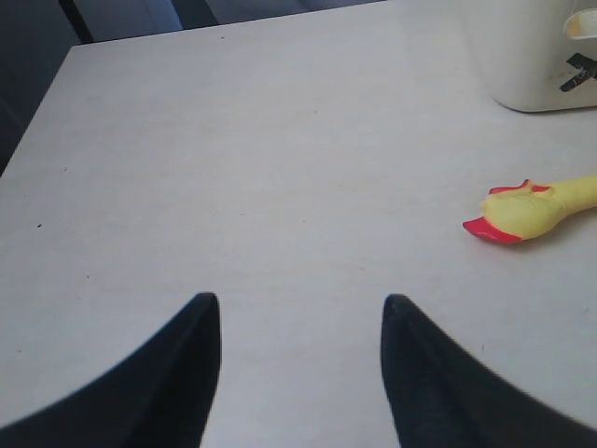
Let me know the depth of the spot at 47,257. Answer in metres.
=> 0.470 m.
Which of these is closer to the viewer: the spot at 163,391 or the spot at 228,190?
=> The spot at 163,391.
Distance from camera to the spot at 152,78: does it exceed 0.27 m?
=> Yes.
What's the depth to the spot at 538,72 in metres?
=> 0.427 m.
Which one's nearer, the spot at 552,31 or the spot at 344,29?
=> The spot at 552,31.
